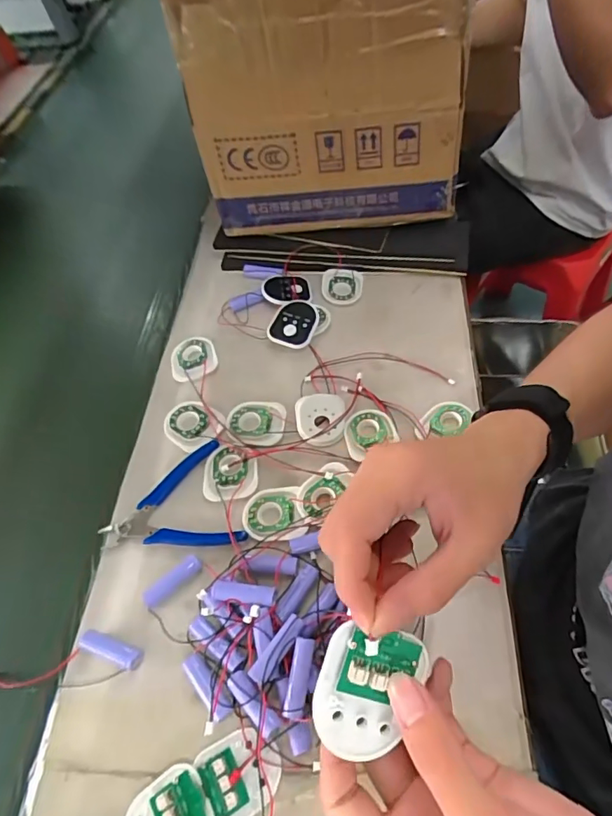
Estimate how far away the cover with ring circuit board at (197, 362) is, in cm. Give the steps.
Edges: (170, 359), (218, 359)
Real size ≈ 5.2 cm
Apparent size = 218 − 170 = 48 px
Focal length ≈ 490 px
Distance = focal length × real size / apparent size = 490 × 5.2 / 48 = 53.1 cm
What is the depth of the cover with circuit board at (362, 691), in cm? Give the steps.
Edges: (391, 632), (350, 762)
Real size ≈ 6.2 cm
Apparent size = √((391 − 350)² + (762 − 632)²) = 136 px
Distance = focal length × real size / apparent size = 490 × 6.2 / 136 = 22.3 cm
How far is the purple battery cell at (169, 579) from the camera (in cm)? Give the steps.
Edges: (144, 605), (199, 559)
Real size ≈ 5.8 cm
Apparent size = √((199 − 144)² + (605 − 559)²) = 72 px
Distance = focal length × real size / apparent size = 490 × 5.8 / 72 = 39.5 cm
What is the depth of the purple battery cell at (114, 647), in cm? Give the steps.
Edges: (80, 635), (139, 663)
Real size ≈ 5.0 cm
Apparent size = √((139 − 80)² + (663 − 635)²) = 65 px
Distance = focal length × real size / apparent size = 490 × 5.0 / 65 = 37.7 cm
